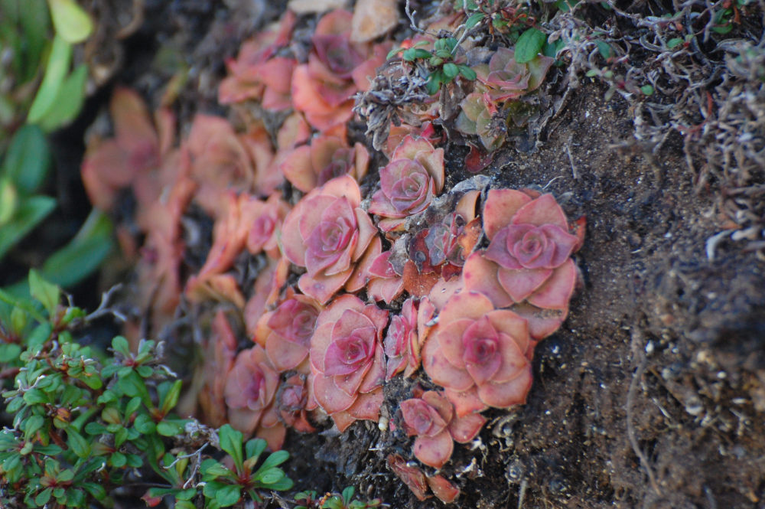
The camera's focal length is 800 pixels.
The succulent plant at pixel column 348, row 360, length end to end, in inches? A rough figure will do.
2
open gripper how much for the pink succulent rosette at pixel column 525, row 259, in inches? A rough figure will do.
2
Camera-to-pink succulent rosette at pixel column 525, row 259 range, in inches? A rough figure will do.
12
